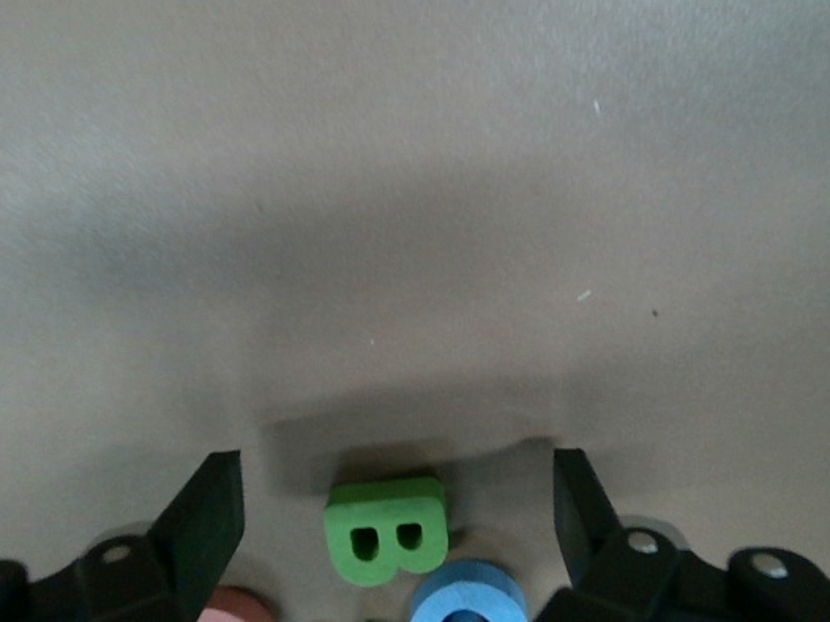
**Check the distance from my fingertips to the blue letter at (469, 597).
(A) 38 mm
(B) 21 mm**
(A) 38 mm

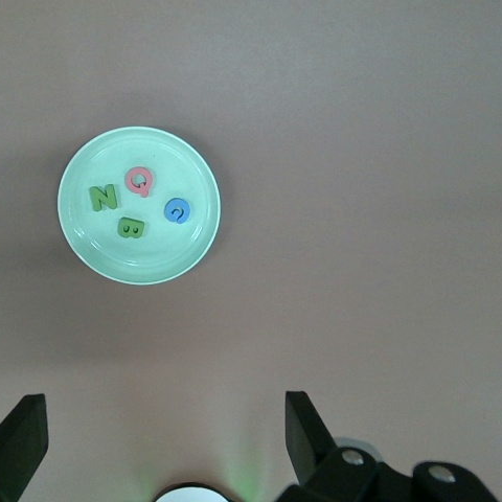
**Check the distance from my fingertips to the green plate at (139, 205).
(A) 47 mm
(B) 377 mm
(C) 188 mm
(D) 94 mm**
(B) 377 mm

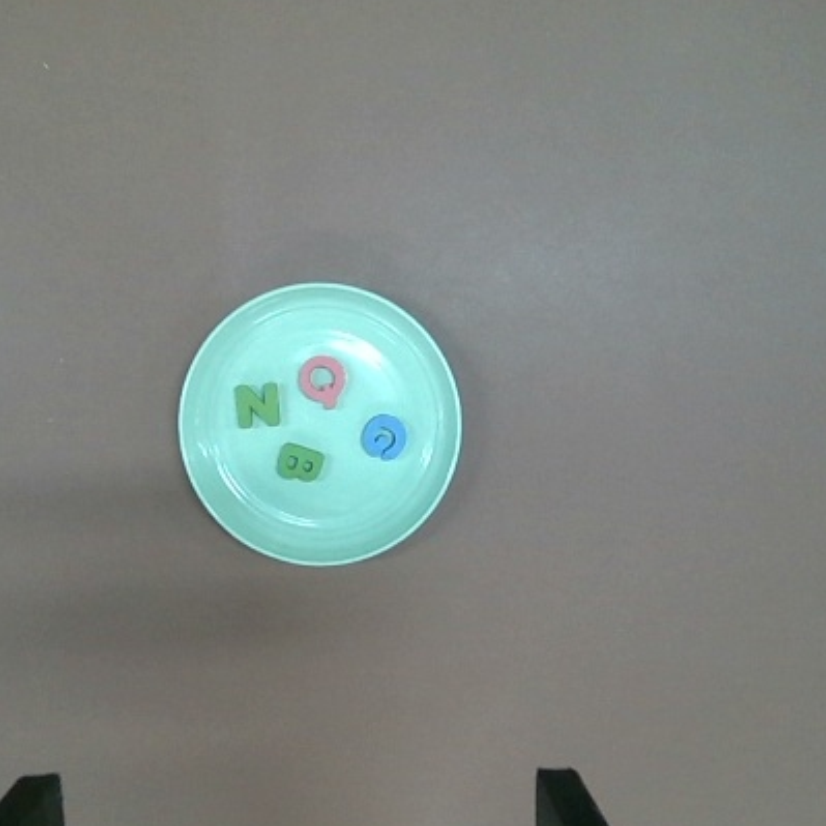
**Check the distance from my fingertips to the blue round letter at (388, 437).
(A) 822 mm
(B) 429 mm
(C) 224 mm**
(B) 429 mm

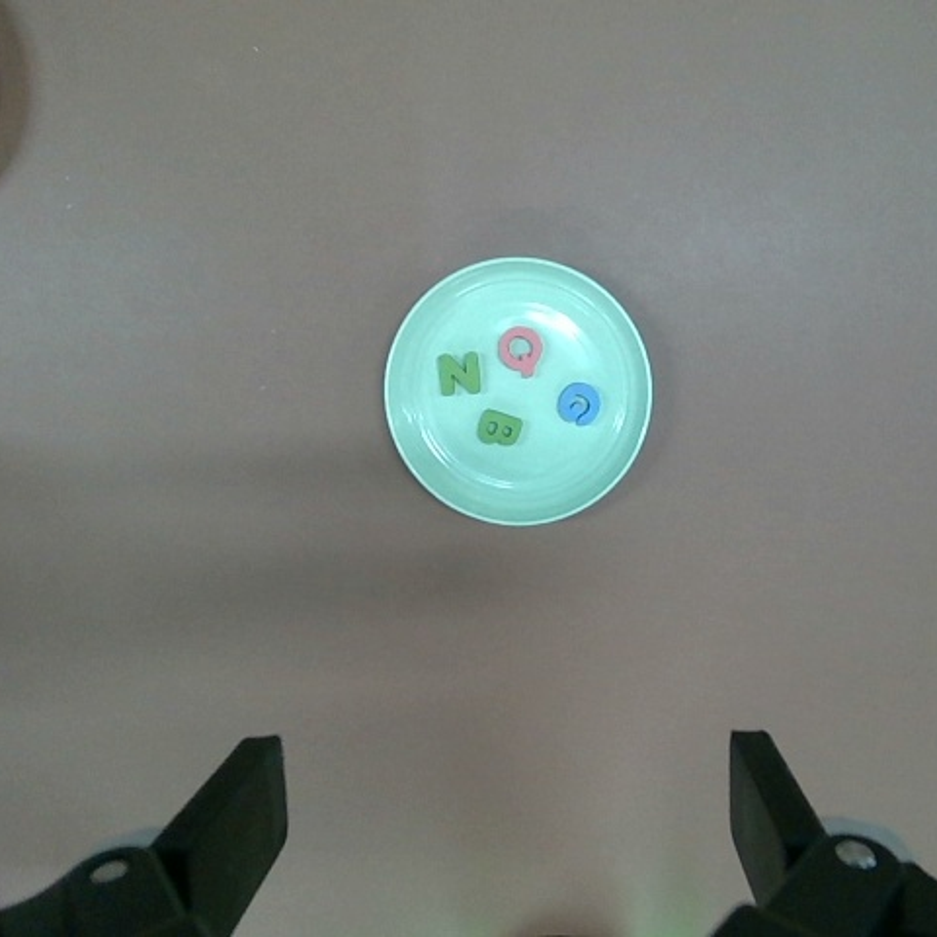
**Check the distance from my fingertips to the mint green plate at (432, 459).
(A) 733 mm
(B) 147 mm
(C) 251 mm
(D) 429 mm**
(D) 429 mm

